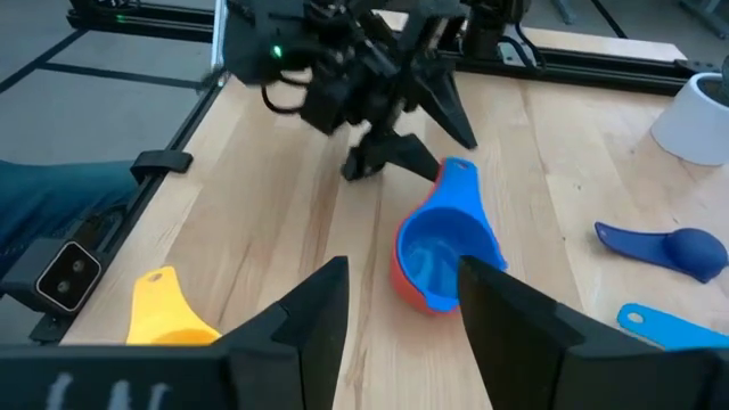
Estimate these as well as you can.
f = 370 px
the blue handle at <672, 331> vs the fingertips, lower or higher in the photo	lower
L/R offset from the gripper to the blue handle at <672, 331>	23 cm right
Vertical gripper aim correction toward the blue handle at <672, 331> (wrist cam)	down
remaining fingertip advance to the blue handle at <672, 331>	13 cm
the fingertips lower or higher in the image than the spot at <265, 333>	higher
